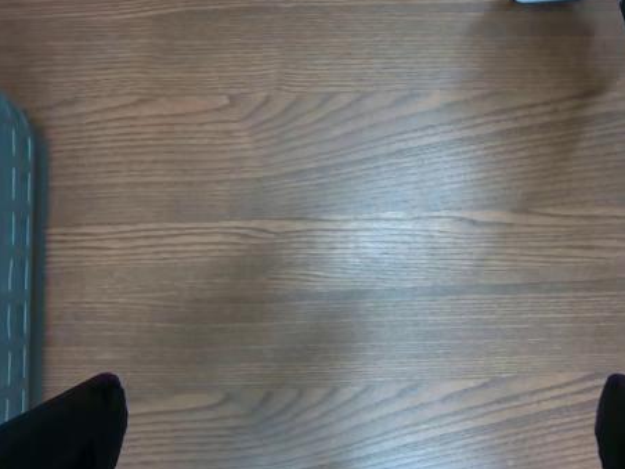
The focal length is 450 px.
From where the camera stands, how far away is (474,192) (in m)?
0.430

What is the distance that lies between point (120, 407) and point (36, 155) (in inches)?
16.37

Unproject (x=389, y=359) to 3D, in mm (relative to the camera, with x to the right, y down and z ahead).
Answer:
(74, 120, 425)

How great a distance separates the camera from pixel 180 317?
437mm

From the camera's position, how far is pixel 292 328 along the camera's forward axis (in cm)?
43.1

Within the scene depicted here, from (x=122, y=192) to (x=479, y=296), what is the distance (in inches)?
14.10

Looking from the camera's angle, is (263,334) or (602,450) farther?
(263,334)

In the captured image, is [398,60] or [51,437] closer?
[51,437]

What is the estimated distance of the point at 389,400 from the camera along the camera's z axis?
42.3cm

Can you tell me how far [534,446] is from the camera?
415 mm

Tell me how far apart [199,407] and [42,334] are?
0.163 metres

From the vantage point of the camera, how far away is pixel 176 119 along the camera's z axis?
1.470 feet

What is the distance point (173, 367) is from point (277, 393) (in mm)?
101

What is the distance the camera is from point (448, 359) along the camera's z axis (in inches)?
16.65

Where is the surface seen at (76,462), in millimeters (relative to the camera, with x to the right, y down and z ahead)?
(-42, 41, 84)

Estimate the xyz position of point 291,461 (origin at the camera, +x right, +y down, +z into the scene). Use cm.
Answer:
(-2.0, 21.5, 42.4)

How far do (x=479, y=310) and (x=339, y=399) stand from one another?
15.9 centimetres

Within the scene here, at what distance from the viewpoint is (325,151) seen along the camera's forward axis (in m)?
0.439

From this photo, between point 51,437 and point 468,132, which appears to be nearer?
point 51,437

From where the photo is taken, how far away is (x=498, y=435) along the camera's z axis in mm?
417

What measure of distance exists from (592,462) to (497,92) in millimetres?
420
